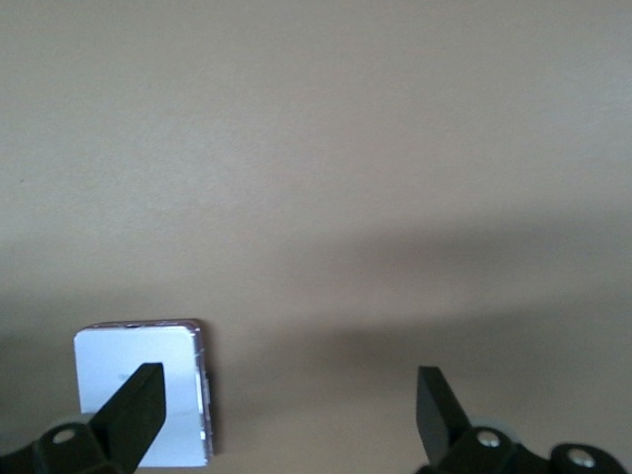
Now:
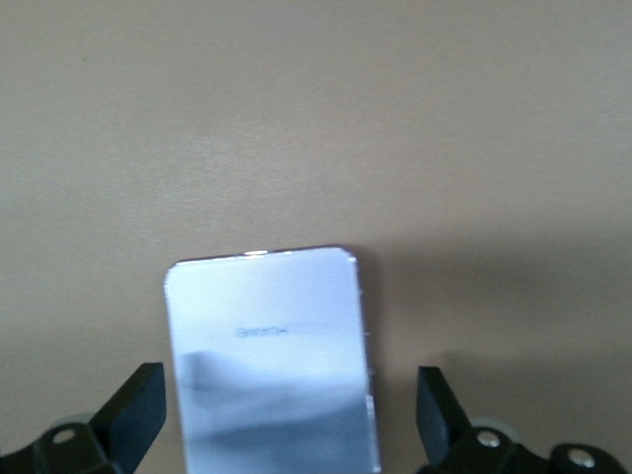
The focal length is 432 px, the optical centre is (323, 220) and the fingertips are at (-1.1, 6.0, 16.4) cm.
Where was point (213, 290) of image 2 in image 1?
[105, 349]
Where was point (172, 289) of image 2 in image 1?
[79, 347]
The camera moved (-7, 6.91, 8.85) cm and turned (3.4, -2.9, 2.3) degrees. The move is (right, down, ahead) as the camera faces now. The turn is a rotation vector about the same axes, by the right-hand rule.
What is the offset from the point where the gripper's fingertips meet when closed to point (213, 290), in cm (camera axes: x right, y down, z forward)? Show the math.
Match in image 1: (105, 349)
Lens distortion: small
Corrected for the turn = (105, 349) rotated by (-3.4, 2.9, -2.3) degrees = (134, 382)
Disparity in y = 382 - 290 = 92 px
Pixels from centre = 382 - 220 = 162 px
Depth = (focal length × move down - pixels from centre × move ahead) / disparity = (432 × 6.91 - 162 × 8.85) / 92 = (2985.12 - 1433.7) / 92 = 1551.42 / 92 = 16.9 cm
Right of the camera = (x - centre x) × depth / focal length = (213 - 323) × 16.9 / 432 = -4.3 cm
Down from the camera = (y - centre y) × depth / focal length = (290 - 220) × 16.9 / 432 = 2.7 cm
Offset = (right, down, depth) - fingertips = (-4.3, 2.7, 16.9) - (-1.1, 6.0, 16.4) = (-3.2, -3.3, 0.5) cm
Would the fingertips close on that exact spot? no
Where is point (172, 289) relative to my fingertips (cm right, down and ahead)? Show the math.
Match in image 1: (79, 347)
Lens distortion: small
Corrected for the turn = (79, 347) rotated by (-3.4, 2.9, -2.3) degrees = (108, 381)
Disparity in y = 381 - 289 = 92 px
Pixels from centre = 381 - 220 = 161 px
Depth = (focal length × move down - pixels from centre × move ahead) / disparity = (432 × 6.91 - 161 × 8.85) / 92 = (2985.12 - 1424.85) / 92 = 1560.27 / 92 = 17.0 cm
Right of the camera = (x - centre x) × depth / focal length = (172 - 323) × 17.0 / 432 = -5.9 cm
Down from the camera = (y - centre y) × depth / focal length = (289 - 220) × 17.0 / 432 = 2.7 cm
Offset = (right, down, depth) - fingertips = (-5.9, 2.7, 17.0) - (-1.1, 6.0, 16.4) = (-4.8, -3.3, 0.6) cm
Would the fingertips close on that exact spot? no
